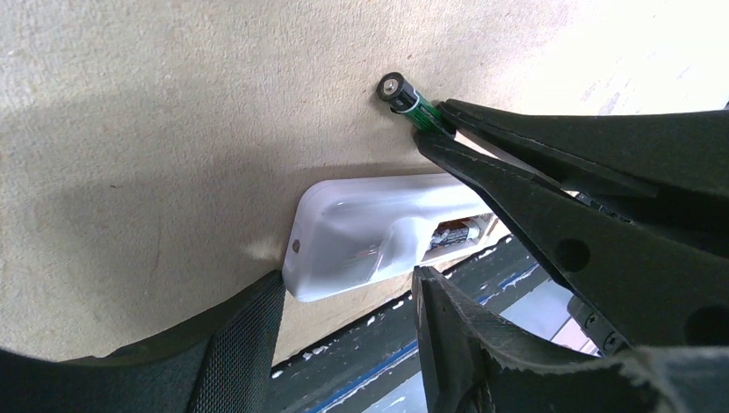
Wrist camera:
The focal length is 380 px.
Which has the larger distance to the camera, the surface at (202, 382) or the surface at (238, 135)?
the surface at (238, 135)
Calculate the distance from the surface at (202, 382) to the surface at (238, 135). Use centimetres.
6.3 cm
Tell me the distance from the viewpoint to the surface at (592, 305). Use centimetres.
7.5 cm
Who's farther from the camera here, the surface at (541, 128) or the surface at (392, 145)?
the surface at (392, 145)
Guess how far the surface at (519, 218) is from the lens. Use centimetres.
9.9 cm
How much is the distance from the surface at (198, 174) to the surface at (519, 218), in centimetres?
8.8 cm
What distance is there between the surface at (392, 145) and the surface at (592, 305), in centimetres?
9.0 cm
